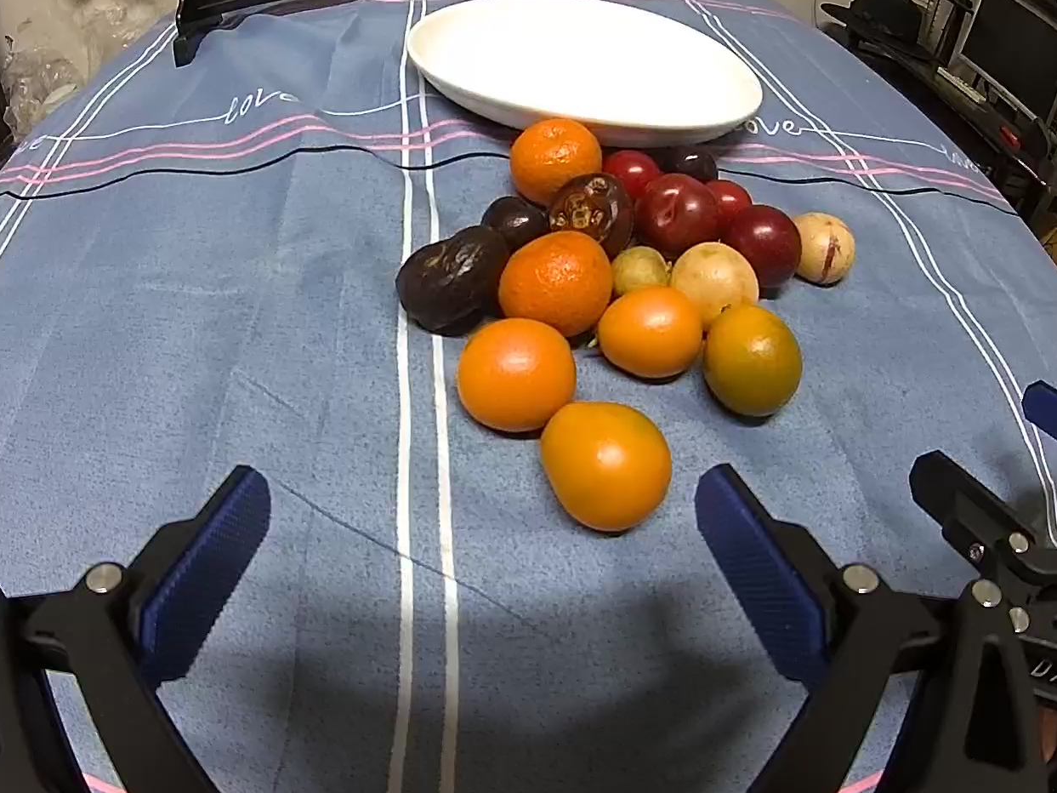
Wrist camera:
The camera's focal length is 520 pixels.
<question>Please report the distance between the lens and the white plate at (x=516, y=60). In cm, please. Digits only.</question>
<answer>36.5</answer>
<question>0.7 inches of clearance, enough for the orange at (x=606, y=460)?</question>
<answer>nope</answer>
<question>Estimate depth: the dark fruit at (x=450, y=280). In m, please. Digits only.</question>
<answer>0.188</answer>
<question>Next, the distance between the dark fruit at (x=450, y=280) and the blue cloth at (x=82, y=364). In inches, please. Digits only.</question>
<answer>6.9</answer>
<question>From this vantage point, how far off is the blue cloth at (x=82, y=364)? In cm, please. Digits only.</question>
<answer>18.9</answer>
